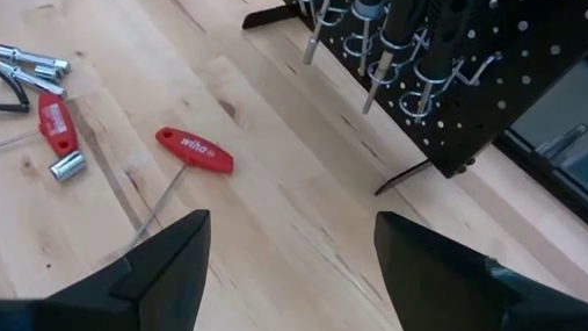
### From the camera's point of view, which way should the gripper move to reach the red handle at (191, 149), right or left?
Left

### Would a rightward sideways sweep of the gripper, in the camera's view, be the direction that could clip the red handle?
No

